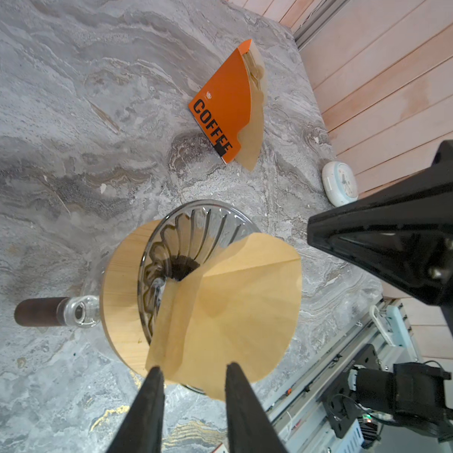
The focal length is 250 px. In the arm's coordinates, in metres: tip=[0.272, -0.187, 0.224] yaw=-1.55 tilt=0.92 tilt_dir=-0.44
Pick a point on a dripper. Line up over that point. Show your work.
Dripper: at (184, 239)
Spot straight below the gripper: (182, 377)
Gap right in the image ≈ 0.026 m
Gap up in the image ≈ 0.070 m
Image right, in the arm's axes = (cos(yaw), sin(yaw)) = (cos(-1.55), sin(-1.55)) = (0.021, -1.000)
Image up, in the arm's axes = (-sin(yaw), cos(yaw)) = (1.000, 0.021)
Move = gap right * image right + gap up * image up = 0.026 * (0.021, -1.000) + 0.070 * (1.000, 0.021) = (0.071, -0.025) m
Goal = tip + move = (0.272, -0.187) + (0.071, -0.025) = (0.343, -0.212) m
Distance to move = sqrt(0.071^2 + (-0.025)^2) = 0.075 m
Lined up before the move (within 0.02 m)? 0.075 >= 0.02, so no
